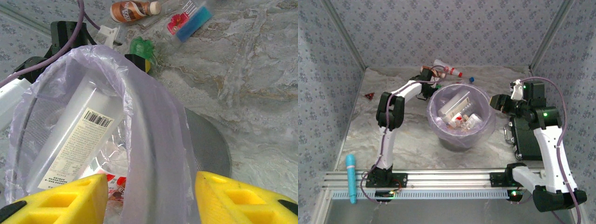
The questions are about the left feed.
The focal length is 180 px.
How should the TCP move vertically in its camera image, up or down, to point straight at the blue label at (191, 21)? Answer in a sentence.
In the camera picture, the vertical way to aim at the blue label at (191, 21) is up.

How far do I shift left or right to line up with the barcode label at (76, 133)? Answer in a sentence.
The lateral offset of the barcode label at (76, 133) from the gripper fingertips is 8.0 centimetres left.

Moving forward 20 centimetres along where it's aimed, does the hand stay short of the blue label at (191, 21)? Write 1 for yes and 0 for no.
1

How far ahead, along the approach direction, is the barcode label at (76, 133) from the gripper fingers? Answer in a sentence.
Only counting the approach direction, the barcode label at (76, 133) is forward of the fingertip plane by 10.1 centimetres.

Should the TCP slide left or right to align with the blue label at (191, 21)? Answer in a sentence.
For alignment with the blue label at (191, 21), the direction of travel is right.

